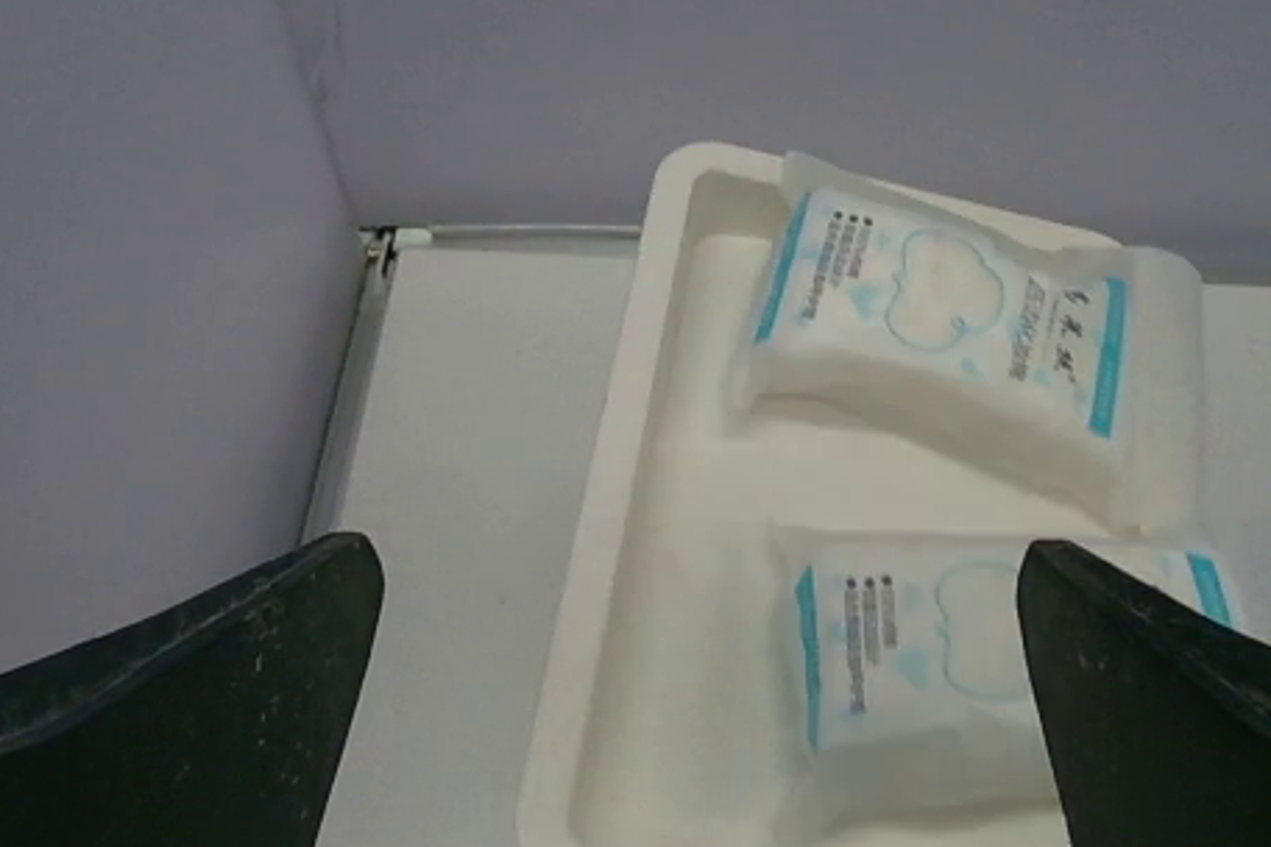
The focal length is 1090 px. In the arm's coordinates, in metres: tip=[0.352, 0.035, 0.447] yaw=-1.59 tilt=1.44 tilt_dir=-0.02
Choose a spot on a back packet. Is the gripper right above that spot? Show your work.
Back packet: pixel (957, 319)
Where the gripper would land: (689, 842)
Offset right in the picture ≈ 0.085 m
Offset up in the picture ≈ 0.164 m
Picture right, in the arm's axes = (cos(yaw), sin(yaw)) = (cos(-1.59), sin(-1.59)) = (-0.019, -1.000)
Picture up, in the arm's axes = (-sin(yaw), cos(yaw)) = (1.000, -0.019)
Move = offset right × picture right + offset up × picture up = 0.085 × (-0.019, -1.000) + 0.164 × (1.000, -0.019) = (0.162, -0.088) m
Target = tip + move = (0.352, 0.035) + (0.162, -0.088) = (0.514, -0.053) m
Length of the move = √(0.162² + (-0.088)²) = 0.184 m
Lined up (within 0.02 m)? 0.184 ≥ 0.02, so no
